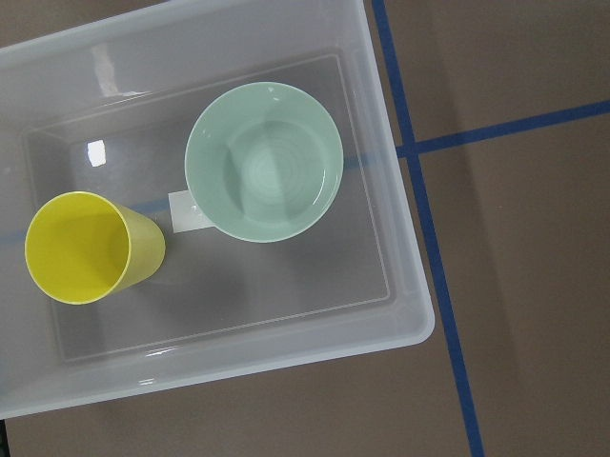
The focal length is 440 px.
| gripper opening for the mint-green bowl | 120 mm. |
